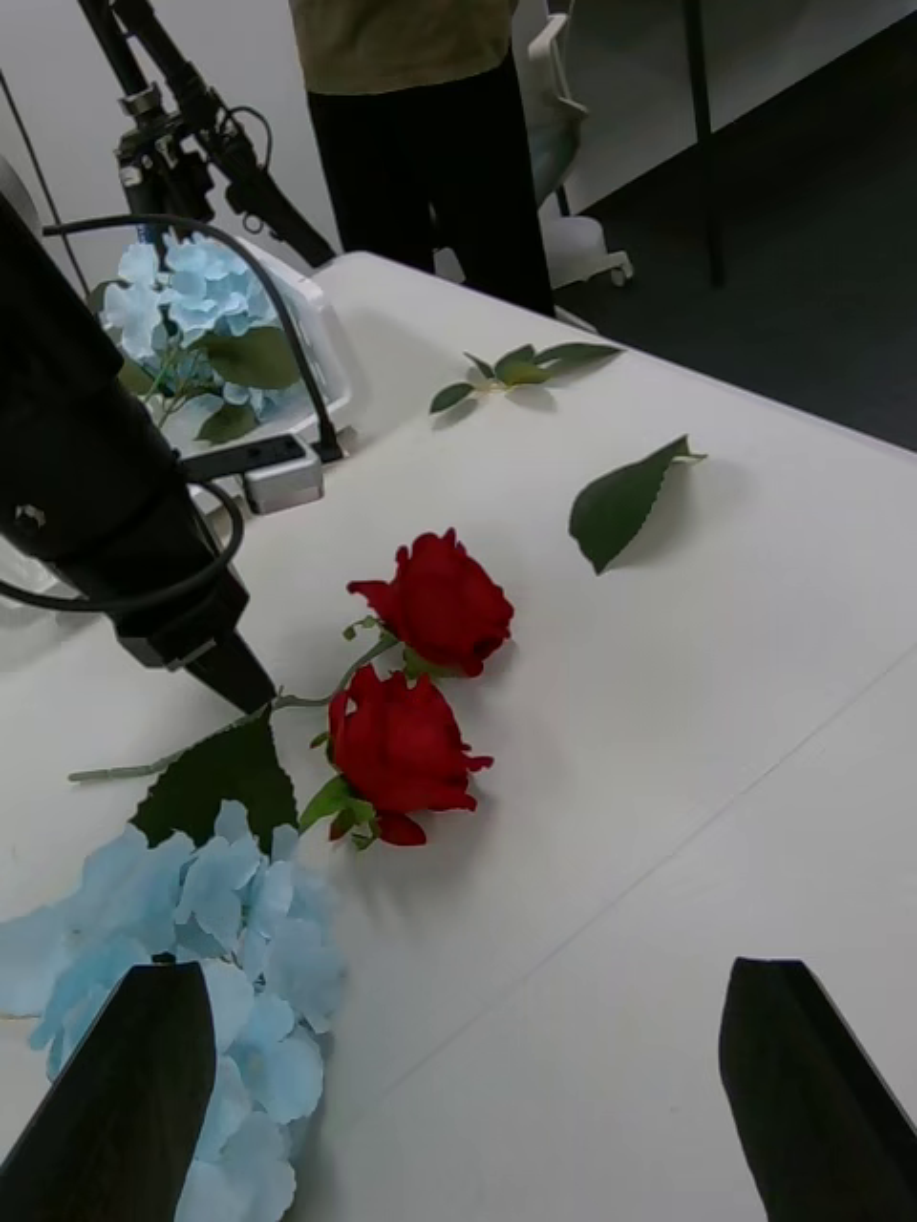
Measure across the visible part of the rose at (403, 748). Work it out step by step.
True span ≈ 7.5 cm
Endpoints: (356, 676), (443, 809)
Apparent span = √((443 - 356)² + (809 - 676)²) = 159 px
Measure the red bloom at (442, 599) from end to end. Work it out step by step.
True span ≈ 7.7 cm
Endpoints: (397, 556), (494, 650)
Apparent span = √((494 - 397)² + (650 - 556)²) = 135 px
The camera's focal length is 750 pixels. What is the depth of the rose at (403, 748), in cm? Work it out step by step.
Depth = focal length × true span / apparent span = 750 × 7.5 / 159 = 35.4 cm
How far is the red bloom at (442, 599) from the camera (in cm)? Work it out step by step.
Depth = focal length × true span / apparent span = 750 × 7.7 / 135 = 42.8 cm
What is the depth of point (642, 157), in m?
2.56
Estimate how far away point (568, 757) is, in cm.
37.6
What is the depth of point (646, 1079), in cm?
27.5
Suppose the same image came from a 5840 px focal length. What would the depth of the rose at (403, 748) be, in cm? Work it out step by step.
Depth = focal length × true span / apparent span = 5840 × 7.5 / 159 = 275.5 cm
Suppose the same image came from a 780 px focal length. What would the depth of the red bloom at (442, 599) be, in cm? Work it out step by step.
Depth = focal length × true span / apparent span = 780 × 7.7 / 135 = 44.5 cm
